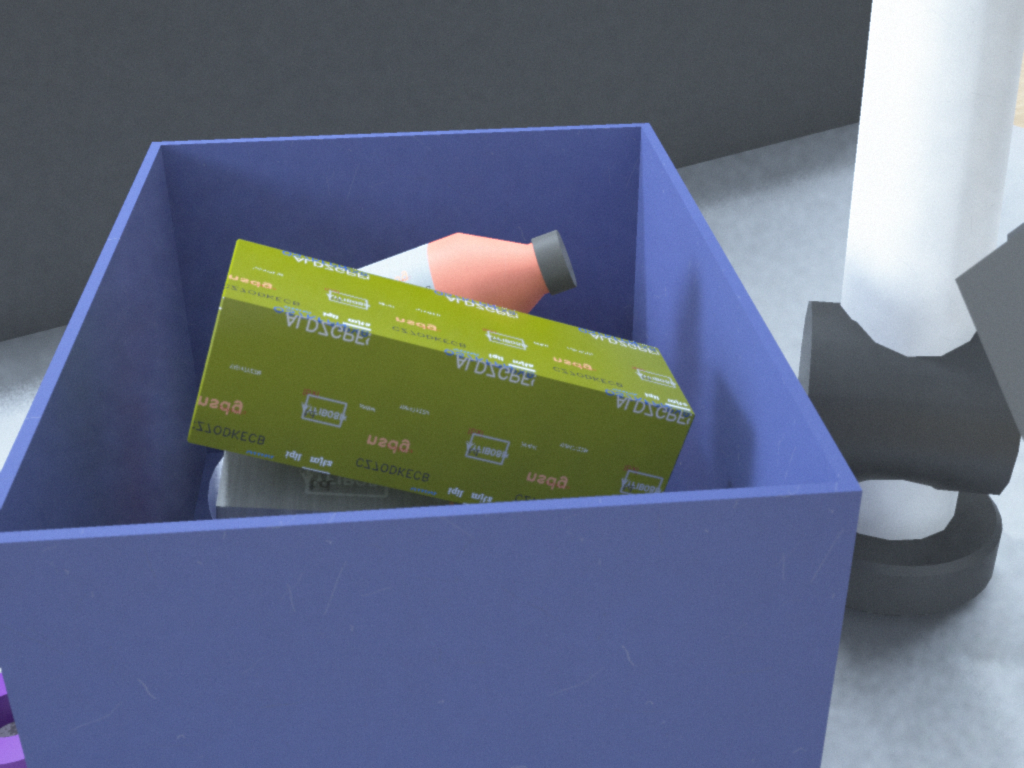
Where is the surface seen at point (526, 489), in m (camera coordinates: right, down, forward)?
(0.006, 0.045, 0.551)

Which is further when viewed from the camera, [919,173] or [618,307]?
[618,307]

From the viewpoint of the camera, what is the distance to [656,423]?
1.788 feet

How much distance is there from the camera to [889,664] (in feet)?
2.252

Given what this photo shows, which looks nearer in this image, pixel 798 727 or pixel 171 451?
pixel 798 727

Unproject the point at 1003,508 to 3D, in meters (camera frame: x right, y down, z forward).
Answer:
(0.310, 0.078, 0.810)

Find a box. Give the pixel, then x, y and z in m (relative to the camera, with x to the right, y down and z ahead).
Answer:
(429, 389), at (-0.034, 0.002, 0.527)

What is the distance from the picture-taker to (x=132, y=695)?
45.7 centimetres

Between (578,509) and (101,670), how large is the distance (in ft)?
0.580

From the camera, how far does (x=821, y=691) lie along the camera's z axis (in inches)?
19.18

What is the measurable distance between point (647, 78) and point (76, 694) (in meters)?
0.961

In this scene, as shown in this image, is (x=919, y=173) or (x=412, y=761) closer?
(x=412, y=761)

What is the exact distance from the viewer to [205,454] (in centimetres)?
86.2

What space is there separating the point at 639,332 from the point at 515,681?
392 millimetres

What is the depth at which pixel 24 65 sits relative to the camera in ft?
3.093

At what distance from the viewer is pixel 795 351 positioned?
99.3 cm

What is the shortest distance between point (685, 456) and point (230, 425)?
278 mm

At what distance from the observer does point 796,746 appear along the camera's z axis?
19.70 inches
